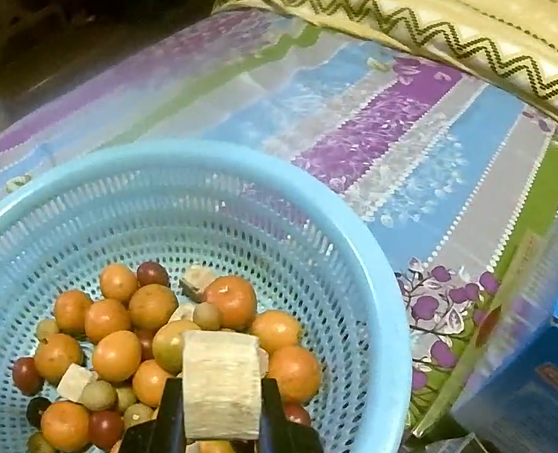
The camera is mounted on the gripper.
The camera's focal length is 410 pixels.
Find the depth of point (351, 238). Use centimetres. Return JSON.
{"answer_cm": 24.3}
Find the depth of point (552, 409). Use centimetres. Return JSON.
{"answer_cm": 12.3}
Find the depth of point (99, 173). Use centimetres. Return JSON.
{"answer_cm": 31.6}
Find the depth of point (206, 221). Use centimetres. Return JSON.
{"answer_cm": 33.7}
